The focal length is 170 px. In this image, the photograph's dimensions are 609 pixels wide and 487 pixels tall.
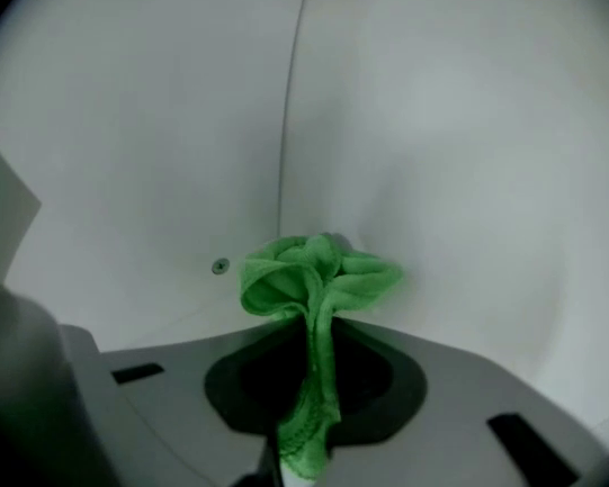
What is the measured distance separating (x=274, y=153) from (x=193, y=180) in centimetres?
5.8

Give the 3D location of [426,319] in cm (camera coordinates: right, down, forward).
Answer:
(7.3, 4.8, 8.4)

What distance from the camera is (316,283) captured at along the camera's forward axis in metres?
0.106

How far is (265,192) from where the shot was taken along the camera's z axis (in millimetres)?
128

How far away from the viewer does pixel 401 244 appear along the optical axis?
3.25 inches

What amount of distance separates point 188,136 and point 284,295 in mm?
111

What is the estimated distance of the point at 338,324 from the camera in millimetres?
95

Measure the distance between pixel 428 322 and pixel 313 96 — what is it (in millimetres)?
157

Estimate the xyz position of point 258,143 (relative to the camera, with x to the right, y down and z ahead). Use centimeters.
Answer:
(-3.2, -6.7, 10.3)

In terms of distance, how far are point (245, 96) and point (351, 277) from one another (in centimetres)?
13.1

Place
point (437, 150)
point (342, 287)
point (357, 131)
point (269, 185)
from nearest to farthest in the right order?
point (437, 150), point (357, 131), point (342, 287), point (269, 185)

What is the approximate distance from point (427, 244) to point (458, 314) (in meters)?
0.045

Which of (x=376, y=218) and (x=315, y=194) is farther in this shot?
(x=315, y=194)

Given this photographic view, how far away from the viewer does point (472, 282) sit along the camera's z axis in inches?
2.36

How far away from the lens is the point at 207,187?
3.77 inches

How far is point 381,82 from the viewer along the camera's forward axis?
0.188ft

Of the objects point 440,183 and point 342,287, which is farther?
point 342,287

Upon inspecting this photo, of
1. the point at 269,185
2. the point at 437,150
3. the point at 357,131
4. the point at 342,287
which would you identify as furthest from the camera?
the point at 269,185

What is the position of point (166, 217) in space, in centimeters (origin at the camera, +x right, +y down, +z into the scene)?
(-8.2, -1.4, 8.6)

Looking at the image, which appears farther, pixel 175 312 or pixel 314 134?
pixel 175 312

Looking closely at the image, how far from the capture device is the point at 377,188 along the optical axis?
0.268ft

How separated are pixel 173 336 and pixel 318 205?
0.159 m

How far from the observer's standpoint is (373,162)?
0.078 meters
